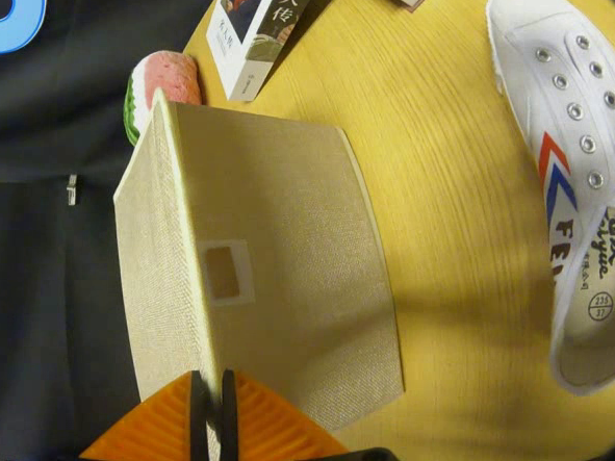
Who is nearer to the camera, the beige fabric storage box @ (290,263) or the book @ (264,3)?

The beige fabric storage box.

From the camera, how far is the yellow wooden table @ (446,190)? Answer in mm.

245 millimeters.

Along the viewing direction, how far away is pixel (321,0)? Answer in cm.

31.4 centimeters.

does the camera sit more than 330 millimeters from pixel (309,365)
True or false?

False.

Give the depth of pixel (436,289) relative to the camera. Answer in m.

0.253 meters.

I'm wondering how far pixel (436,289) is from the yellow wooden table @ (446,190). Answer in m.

0.085 meters.

